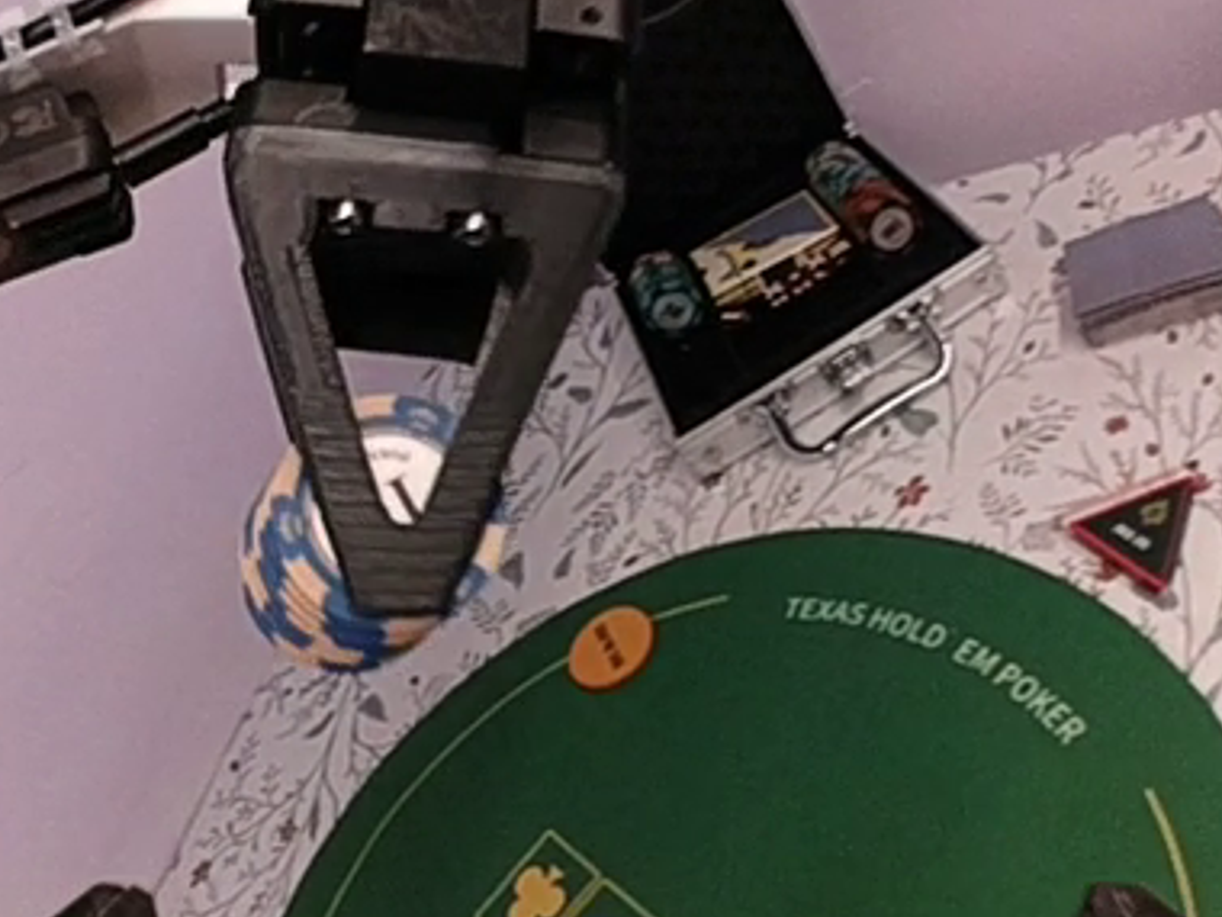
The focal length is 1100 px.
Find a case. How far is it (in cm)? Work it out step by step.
Position in the image: (731, 104)
Edge pixels: (635, 331), (873, 145)
Apparent size = sqrt((873 - 635)^2 + (331 - 145)^2) = 302 px
True size: about 20.1 cm
Depth = focal length * true size / apparent size = 1100 * 20.1 / 302 = 73.2 cm
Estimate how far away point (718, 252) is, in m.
0.716
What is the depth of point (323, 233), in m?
0.190
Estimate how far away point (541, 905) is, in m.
0.452
